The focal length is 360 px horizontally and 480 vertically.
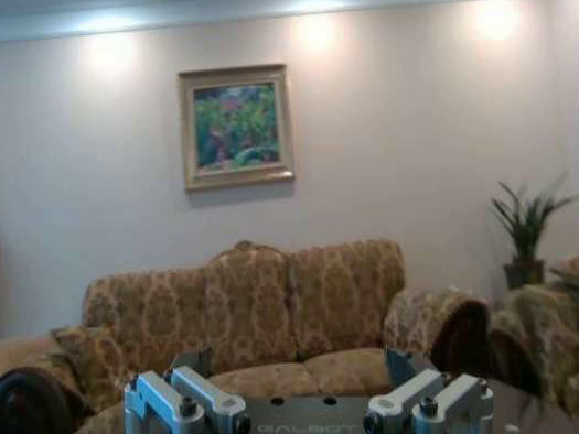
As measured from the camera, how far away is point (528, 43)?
2.907 meters

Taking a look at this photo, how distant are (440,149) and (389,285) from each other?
993 mm

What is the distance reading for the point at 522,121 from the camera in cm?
282.3

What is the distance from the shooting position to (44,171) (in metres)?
2.384

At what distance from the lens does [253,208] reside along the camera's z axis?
2.529m

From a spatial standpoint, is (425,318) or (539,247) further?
(539,247)

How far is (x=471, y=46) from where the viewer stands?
284.6 cm

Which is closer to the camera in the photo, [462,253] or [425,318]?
[425,318]

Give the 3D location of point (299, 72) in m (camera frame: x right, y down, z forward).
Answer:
(0.068, -0.797, 2.671)

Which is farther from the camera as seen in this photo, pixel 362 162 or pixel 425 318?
pixel 362 162

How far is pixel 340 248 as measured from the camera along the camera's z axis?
2.286m

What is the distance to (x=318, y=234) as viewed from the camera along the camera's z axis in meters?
2.554

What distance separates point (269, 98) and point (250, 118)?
173mm

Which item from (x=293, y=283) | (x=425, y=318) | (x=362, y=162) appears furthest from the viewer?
(x=362, y=162)

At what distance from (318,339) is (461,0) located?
229.0 centimetres

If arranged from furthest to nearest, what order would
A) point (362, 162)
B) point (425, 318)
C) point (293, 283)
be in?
point (362, 162)
point (293, 283)
point (425, 318)

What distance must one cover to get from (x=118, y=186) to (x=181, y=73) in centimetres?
74.1

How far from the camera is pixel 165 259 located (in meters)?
2.403

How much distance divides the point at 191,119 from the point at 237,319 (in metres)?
1.124

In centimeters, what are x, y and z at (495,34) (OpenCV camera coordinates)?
(160.2, -106.3, 288.2)

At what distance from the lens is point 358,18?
276.9 centimetres

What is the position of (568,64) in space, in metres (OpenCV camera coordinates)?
(2.125, -0.870, 2.835)

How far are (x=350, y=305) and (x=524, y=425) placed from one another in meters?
1.358
